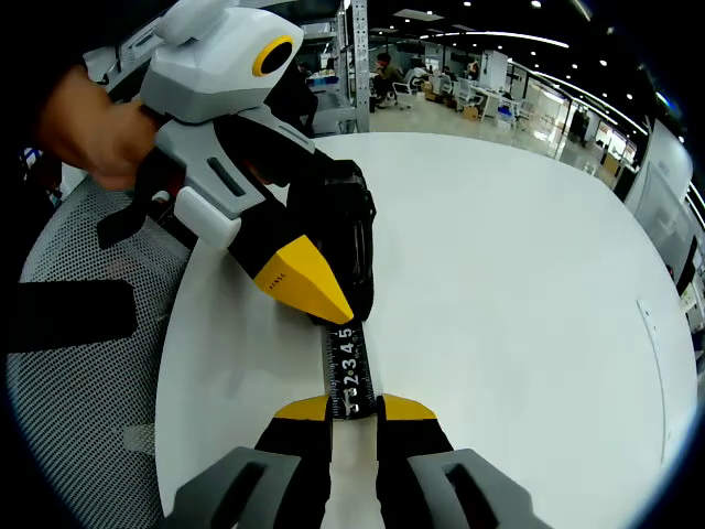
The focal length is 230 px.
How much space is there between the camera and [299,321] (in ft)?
0.507

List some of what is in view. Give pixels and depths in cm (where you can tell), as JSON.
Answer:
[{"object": "case", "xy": [350, 236], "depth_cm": 12.8}, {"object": "mesh chair", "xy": [78, 364]}]

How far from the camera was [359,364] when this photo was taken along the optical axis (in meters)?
0.119

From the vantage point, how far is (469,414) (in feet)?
0.376

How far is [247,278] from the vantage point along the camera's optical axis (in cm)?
17.7

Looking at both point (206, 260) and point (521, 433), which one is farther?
point (206, 260)

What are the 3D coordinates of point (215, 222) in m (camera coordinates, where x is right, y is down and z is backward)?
(-0.060, -0.024, -0.084)

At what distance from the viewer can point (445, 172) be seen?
0.278 metres

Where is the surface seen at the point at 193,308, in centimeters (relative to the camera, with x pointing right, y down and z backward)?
(-13.5, 2.4, -15.9)

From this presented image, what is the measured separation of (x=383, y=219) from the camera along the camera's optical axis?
214mm

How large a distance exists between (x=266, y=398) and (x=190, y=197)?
118 mm

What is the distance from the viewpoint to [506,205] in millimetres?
239

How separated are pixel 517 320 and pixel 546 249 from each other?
119mm

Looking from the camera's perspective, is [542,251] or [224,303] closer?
[224,303]

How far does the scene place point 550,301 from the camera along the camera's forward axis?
6.26 inches

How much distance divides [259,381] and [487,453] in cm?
15.3

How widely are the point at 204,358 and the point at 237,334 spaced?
33mm

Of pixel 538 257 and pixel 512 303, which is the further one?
pixel 538 257
